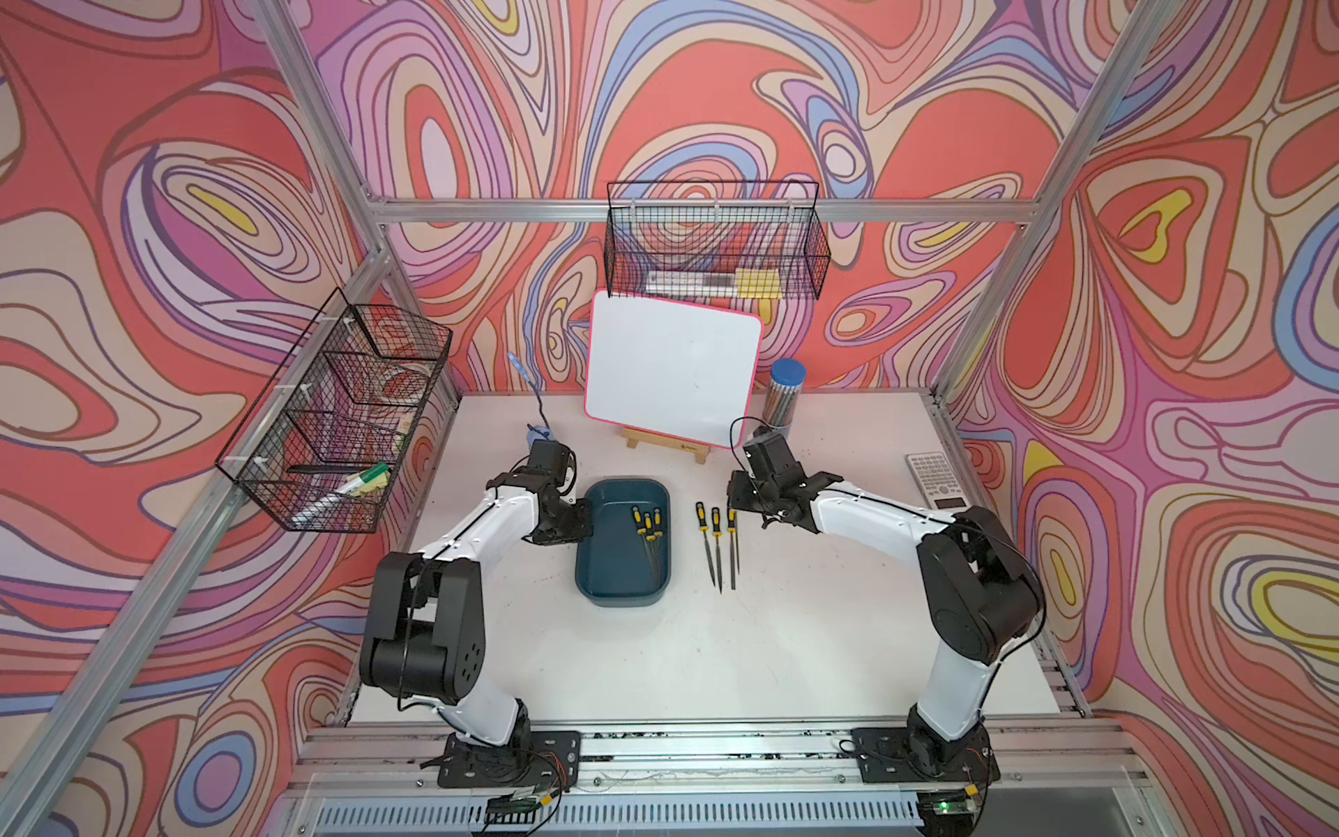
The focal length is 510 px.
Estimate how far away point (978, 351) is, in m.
1.125
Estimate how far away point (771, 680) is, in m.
0.824
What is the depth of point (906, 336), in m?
1.154
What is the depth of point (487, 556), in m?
0.539
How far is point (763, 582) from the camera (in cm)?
93.8
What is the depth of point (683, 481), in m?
1.054
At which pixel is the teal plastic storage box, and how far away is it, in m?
(616, 566), 0.922 m
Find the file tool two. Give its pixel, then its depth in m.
(716, 517), 0.998 m
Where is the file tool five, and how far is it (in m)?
(656, 513), 1.001 m
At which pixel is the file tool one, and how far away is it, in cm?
(704, 527), 99.0 cm
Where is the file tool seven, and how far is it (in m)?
(648, 521), 0.986 m
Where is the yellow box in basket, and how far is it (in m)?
(749, 287), 0.844 m
